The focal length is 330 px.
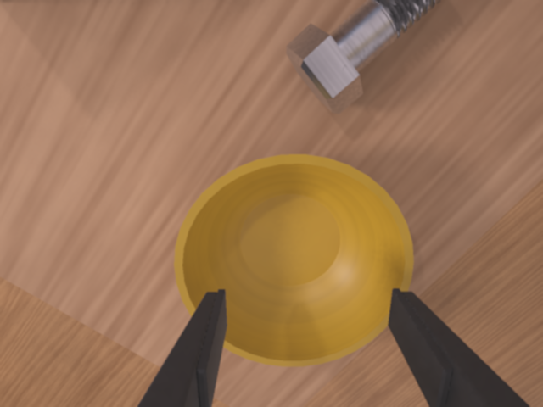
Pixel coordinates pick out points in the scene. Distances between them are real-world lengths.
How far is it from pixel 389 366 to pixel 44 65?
20.2 cm

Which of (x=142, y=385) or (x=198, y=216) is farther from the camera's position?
(x=142, y=385)

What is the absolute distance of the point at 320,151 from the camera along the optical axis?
0.132 meters

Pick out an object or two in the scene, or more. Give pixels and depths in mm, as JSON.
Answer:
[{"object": "bowl", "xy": [295, 258], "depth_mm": 143}, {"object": "bolt", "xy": [353, 47], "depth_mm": 102}]

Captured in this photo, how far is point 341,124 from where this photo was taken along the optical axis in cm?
12.9

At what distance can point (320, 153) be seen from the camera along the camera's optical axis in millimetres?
133

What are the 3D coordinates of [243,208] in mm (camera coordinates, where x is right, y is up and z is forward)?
(-11, -2, 133)

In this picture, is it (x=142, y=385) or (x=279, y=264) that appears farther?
(x=142, y=385)

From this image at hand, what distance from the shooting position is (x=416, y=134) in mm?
130

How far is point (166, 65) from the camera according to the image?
123mm

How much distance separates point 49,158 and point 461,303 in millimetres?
192

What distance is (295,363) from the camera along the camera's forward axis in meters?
0.129

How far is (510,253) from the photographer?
0.479 ft

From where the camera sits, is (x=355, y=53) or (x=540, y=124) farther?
(x=540, y=124)

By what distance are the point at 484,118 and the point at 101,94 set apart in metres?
0.148

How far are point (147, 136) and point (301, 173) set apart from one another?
0.063 meters

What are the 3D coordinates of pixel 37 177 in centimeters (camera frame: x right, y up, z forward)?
(-9.7, 1.1, 13.7)

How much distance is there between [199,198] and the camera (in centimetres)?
10.8
